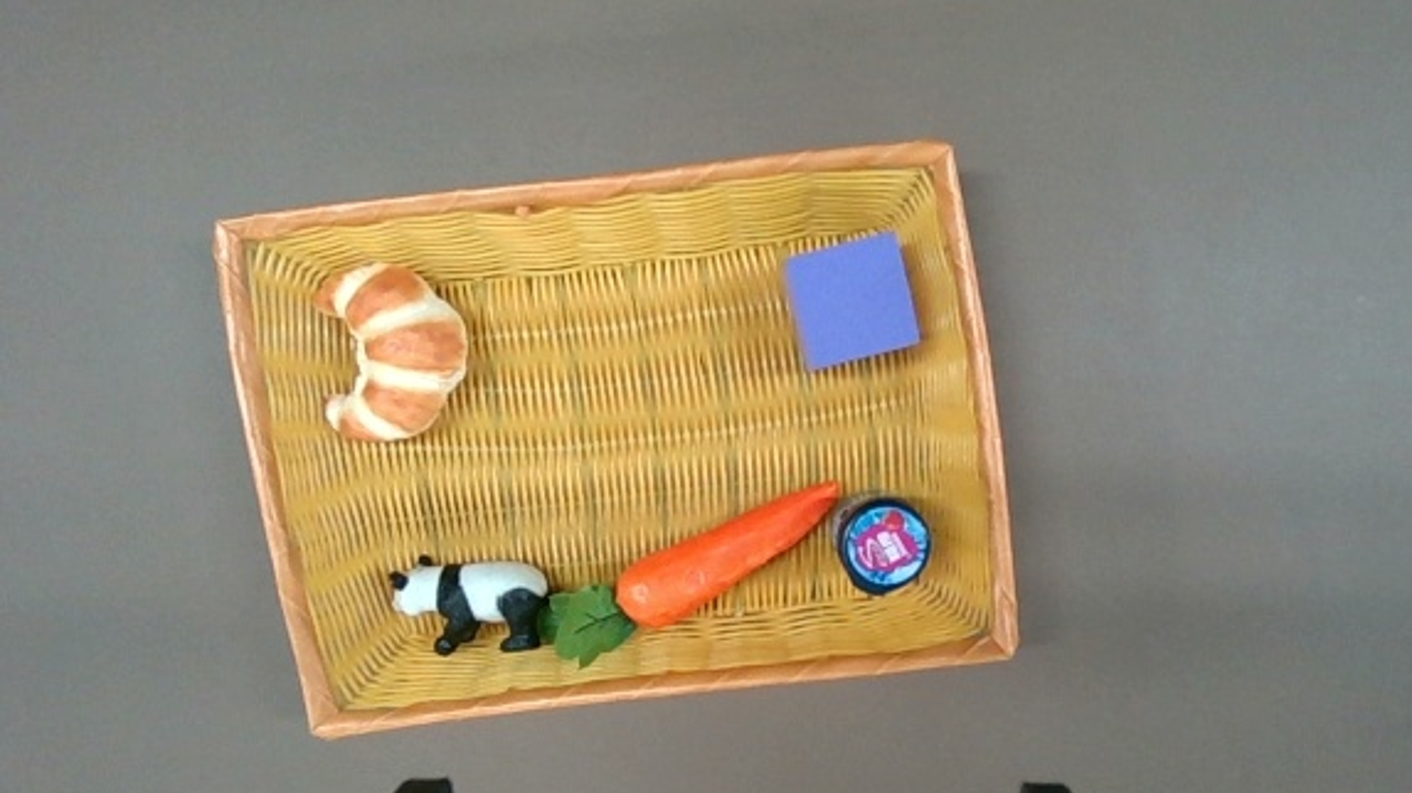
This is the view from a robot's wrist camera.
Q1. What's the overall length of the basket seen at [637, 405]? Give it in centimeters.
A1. 39.4 centimetres.

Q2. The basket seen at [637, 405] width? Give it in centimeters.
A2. I'd estimate 27.7 centimetres.

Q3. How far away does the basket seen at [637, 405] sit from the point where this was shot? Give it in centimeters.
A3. It's 56.8 centimetres away.

